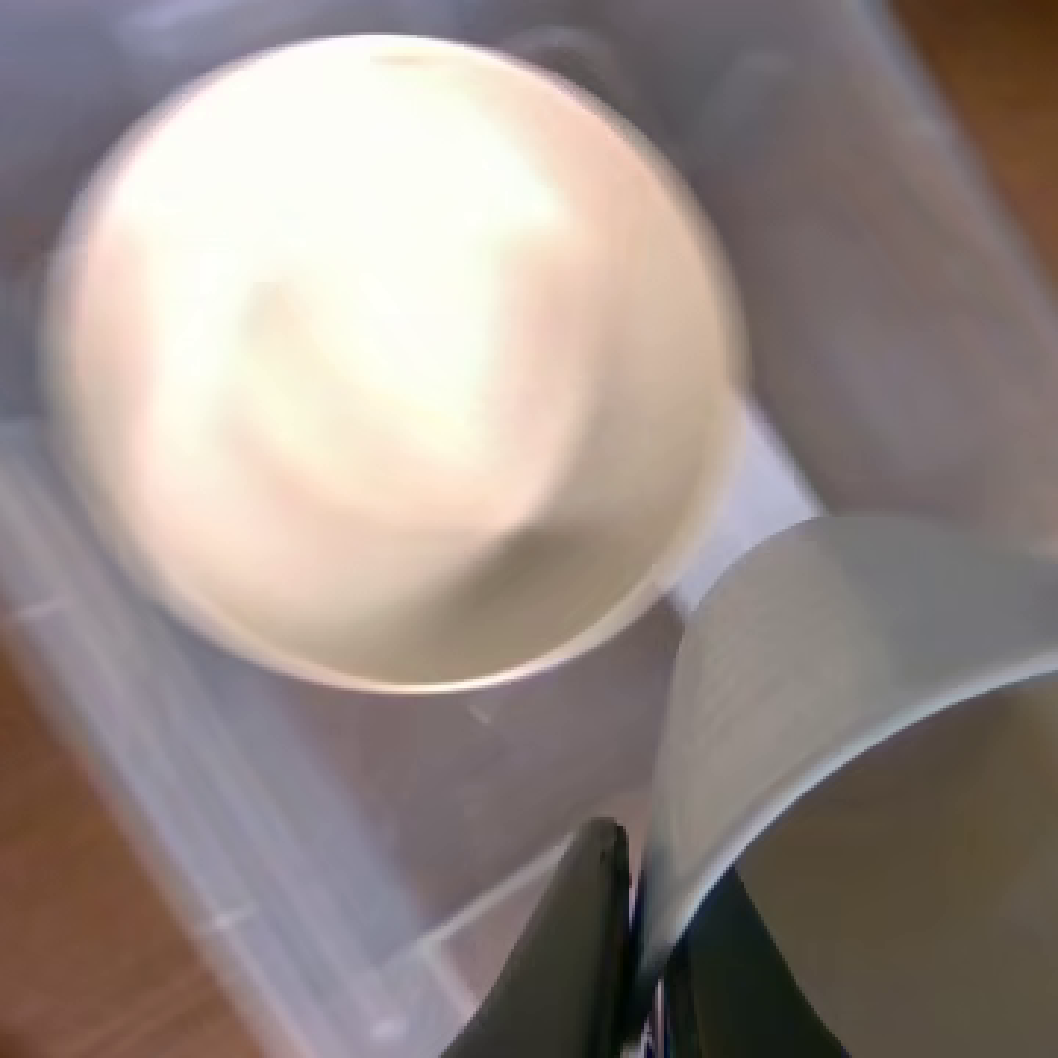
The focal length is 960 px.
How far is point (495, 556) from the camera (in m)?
0.34
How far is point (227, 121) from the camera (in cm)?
28.3
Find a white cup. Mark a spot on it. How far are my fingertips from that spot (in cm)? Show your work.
Where the fingertips would meet: at (646, 868), depth ≈ 9.5 cm
White cup: at (395, 327), depth ≈ 34.0 cm
Ahead = object depth - fingertip depth = 34.0 - 9.5 = 24.5 cm
Right of the fingertips ≈ -9.2 cm
Down from the fingertips ≈ -10.6 cm
Straight-line distance = √(ahead² + right² + down²) = √(24.5² + (-9.2)² + (-10.6)²) = 28.2 cm
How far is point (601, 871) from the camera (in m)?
0.08
